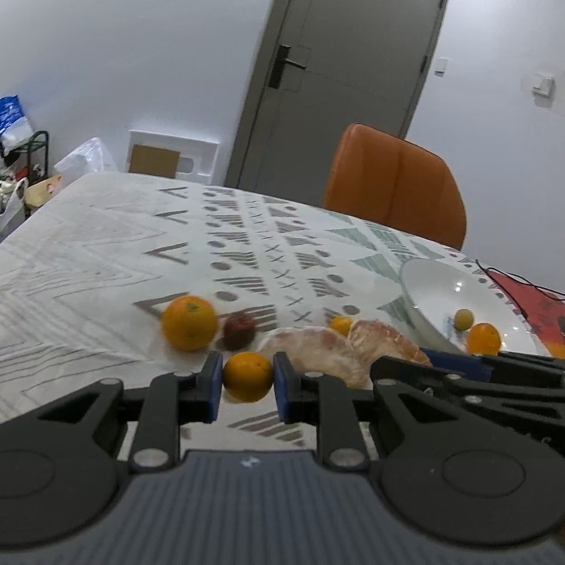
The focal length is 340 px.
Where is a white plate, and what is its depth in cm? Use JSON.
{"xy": [437, 289], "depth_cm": 37.6}
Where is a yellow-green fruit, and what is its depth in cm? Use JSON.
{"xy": [464, 317], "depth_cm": 32.4}
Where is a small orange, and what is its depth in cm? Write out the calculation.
Position in the image: (189, 321)
Endpoints: (164, 335), (214, 310)
Apparent size = √((214 - 164)² + (335 - 310)²) = 56 px
Actual size ≈ 3.8 cm
Depth = focal length × actual size / apparent size = 340 × 3.8 / 56 = 23.1 cm
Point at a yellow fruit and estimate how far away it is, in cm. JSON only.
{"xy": [247, 372], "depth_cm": 12.9}
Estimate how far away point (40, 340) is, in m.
0.192
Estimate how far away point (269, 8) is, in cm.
120.5
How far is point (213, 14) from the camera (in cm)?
121.0
